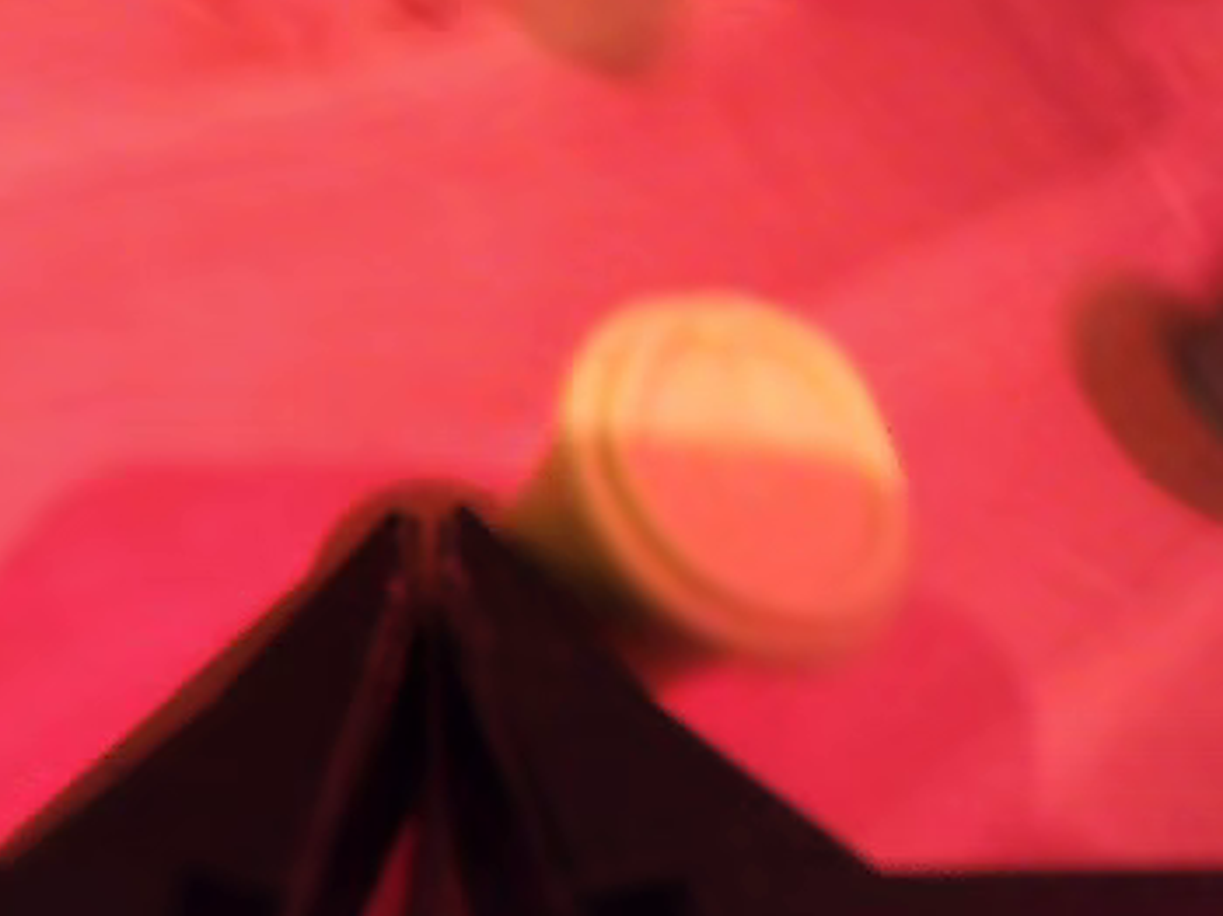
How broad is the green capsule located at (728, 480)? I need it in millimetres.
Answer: 28 millimetres
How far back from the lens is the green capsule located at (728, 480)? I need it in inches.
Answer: 4.6 inches
